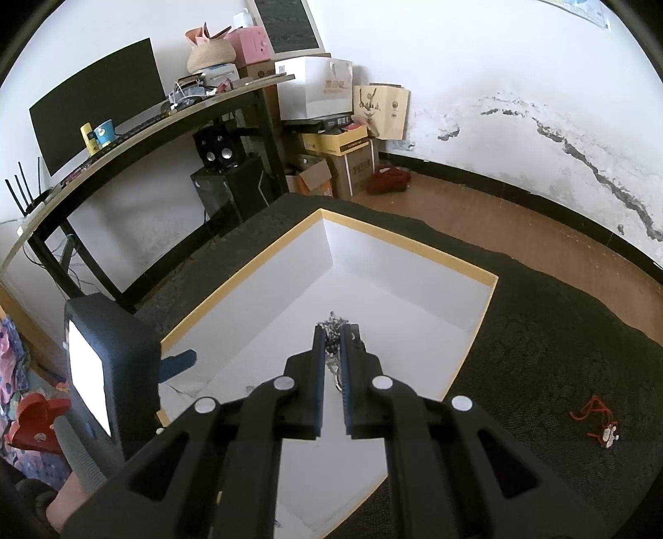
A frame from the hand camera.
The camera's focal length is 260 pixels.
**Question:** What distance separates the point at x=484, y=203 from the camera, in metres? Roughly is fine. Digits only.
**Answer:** 1.24

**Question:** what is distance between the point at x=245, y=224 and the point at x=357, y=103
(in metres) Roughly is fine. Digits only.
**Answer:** 1.26

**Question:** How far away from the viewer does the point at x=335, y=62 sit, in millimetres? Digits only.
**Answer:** 979

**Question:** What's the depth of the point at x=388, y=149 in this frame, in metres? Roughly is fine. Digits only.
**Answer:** 1.58

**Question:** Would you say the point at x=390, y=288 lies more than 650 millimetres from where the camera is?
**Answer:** no

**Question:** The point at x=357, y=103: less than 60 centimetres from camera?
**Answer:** no

